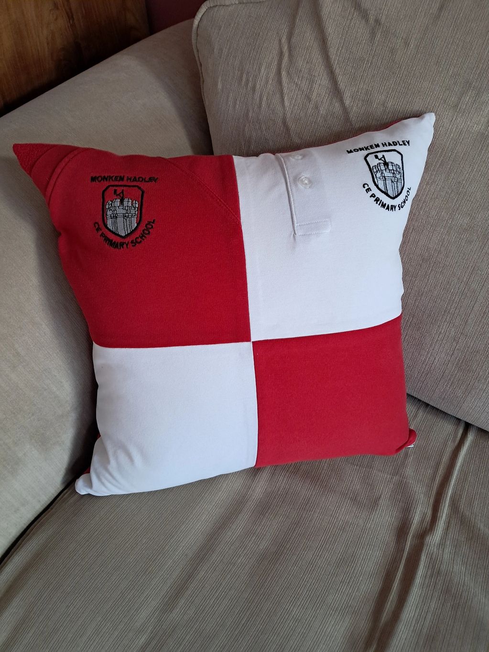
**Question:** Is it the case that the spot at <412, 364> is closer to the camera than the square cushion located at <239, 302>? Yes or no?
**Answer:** no

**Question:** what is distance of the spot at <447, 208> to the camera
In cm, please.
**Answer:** 91 cm

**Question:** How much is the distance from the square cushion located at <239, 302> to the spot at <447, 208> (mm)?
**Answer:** 287 mm

